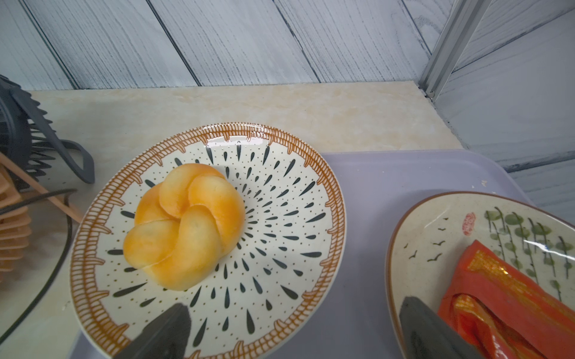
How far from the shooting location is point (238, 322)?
0.437ft

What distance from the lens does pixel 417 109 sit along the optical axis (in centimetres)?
31.1

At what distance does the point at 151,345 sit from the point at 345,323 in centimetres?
12.3

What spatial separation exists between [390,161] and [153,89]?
389mm

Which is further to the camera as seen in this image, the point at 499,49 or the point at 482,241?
the point at 499,49

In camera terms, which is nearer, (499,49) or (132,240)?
(132,240)

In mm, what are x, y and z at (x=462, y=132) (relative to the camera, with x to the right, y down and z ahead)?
(263, -82, 298)

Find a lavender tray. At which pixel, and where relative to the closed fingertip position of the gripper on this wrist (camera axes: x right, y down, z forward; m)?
(367, 186), offset (0.088, -0.056, 0.121)

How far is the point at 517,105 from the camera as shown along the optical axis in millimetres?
237

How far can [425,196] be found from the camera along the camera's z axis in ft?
0.682

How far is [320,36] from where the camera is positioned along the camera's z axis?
315 millimetres

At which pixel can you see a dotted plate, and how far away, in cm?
(280, 236), 17.2 cm

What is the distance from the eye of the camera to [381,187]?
0.215 m

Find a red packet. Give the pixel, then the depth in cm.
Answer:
(498, 295), 13.1 cm

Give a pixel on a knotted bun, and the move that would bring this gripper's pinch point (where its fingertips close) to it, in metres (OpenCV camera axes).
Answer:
[183,227], offset (-0.072, -0.027, 0.047)

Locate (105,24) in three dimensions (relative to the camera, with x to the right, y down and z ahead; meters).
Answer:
(-0.277, -0.242, 0.311)

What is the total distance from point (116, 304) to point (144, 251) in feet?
0.117

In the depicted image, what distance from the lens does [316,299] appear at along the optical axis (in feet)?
0.395

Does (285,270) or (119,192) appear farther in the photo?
(119,192)

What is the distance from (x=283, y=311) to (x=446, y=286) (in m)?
0.125

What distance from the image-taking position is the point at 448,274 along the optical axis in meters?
0.156
